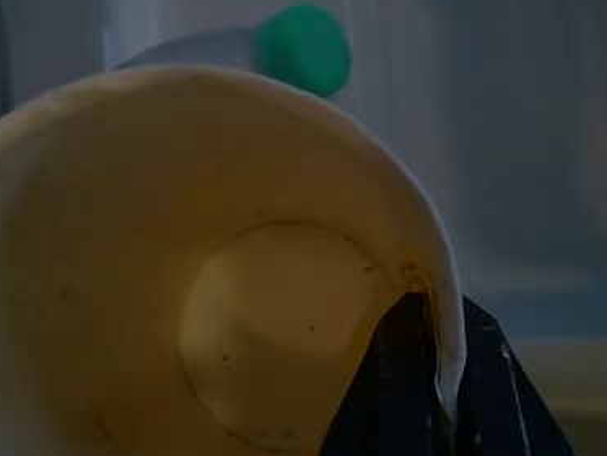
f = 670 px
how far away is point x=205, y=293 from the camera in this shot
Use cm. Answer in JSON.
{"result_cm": 16.1}
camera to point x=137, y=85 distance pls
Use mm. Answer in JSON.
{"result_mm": 80}
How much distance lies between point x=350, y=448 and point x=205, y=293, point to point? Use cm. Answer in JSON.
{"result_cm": 9.6}
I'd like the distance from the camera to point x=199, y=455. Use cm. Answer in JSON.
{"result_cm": 14.6}
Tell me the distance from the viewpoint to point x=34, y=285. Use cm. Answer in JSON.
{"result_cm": 12.0}
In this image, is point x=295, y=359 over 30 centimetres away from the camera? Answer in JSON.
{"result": false}
